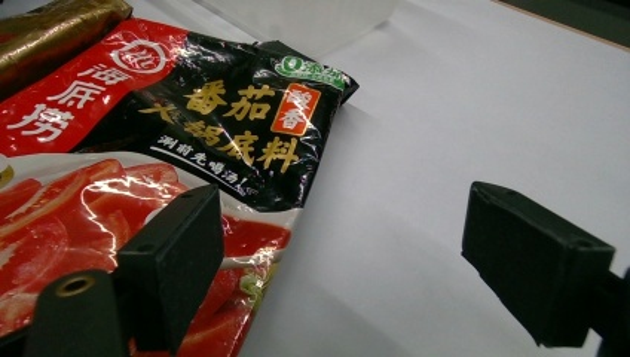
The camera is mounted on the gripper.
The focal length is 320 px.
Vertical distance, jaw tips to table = 1.7 in
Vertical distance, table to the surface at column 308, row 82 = 1.3 in
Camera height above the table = 5.3 in
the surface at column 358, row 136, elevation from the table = 0.0 in
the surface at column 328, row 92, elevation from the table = 1.2 in
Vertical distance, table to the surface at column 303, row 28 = 1.0 in
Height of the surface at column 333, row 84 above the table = 1.2 in
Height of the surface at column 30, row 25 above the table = 1.5 in
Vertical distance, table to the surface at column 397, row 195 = 0.0 in
